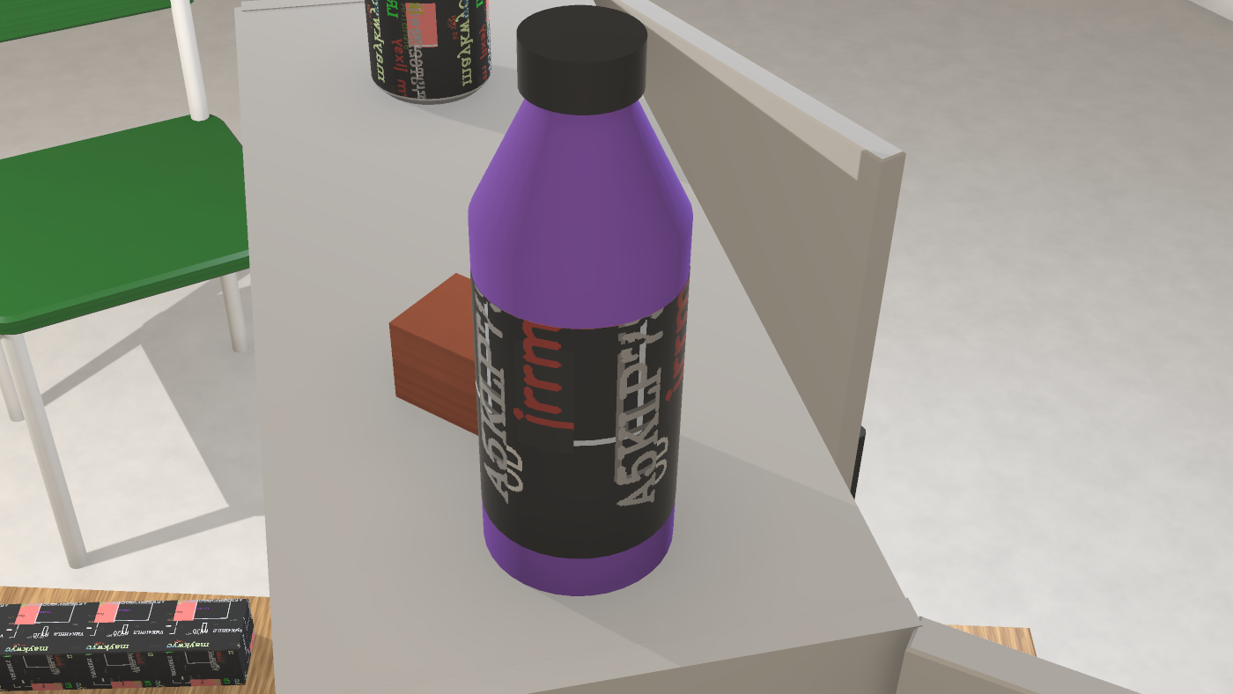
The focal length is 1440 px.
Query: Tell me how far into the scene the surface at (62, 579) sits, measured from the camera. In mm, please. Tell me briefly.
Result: It's 2102 millimetres away.
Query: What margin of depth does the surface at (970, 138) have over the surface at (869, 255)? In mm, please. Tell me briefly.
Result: The surface at (970, 138) is 2565 millimetres farther back.
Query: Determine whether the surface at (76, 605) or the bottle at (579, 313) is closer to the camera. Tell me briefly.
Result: The bottle at (579, 313).
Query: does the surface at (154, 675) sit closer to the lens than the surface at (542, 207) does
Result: no
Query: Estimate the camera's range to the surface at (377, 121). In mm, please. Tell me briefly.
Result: Roughly 614 millimetres.
